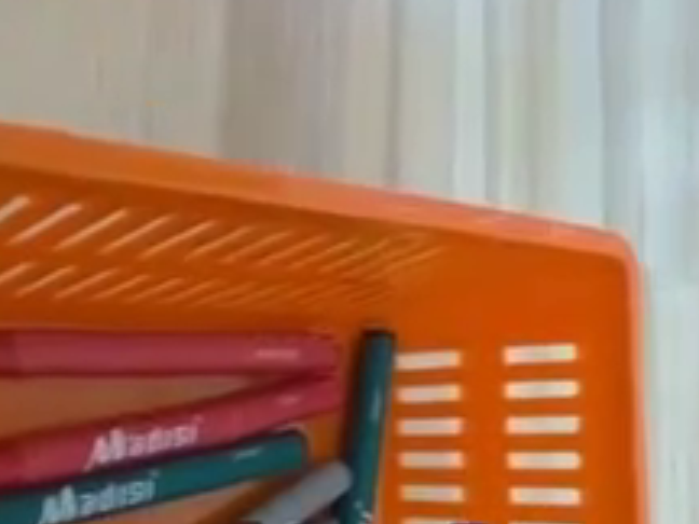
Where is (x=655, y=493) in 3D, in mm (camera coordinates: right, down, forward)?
(92, 71, 323)

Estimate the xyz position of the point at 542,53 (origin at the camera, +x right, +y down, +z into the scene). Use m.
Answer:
(0.052, -0.056, 0.302)

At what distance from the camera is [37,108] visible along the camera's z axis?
0.594 feet

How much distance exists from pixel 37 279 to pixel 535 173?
16.9 centimetres

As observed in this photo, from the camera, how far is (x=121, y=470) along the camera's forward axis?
6.90 inches

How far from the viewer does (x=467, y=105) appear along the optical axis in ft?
0.897

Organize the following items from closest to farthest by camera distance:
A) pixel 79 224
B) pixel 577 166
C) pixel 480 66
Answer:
pixel 79 224 → pixel 480 66 → pixel 577 166

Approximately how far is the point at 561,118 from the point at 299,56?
0.336 ft

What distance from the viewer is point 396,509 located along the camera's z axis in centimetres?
22.7

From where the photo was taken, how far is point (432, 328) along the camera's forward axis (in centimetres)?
22.7

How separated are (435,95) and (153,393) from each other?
4.43 inches

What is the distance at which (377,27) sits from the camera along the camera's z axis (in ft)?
0.820

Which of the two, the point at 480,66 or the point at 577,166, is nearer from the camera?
the point at 480,66

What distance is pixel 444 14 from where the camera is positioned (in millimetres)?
271

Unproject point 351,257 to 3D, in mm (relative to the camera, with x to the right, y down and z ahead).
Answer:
(0, 0, 176)

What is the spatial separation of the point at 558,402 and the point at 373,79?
3.38 inches

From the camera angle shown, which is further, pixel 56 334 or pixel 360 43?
pixel 360 43

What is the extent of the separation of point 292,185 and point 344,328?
83 millimetres

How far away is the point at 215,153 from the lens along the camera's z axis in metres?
0.209

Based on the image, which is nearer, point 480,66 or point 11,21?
point 11,21

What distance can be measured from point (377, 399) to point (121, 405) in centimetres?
5.9

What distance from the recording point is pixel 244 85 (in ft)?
0.713

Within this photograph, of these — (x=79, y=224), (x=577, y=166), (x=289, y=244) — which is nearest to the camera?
(x=79, y=224)
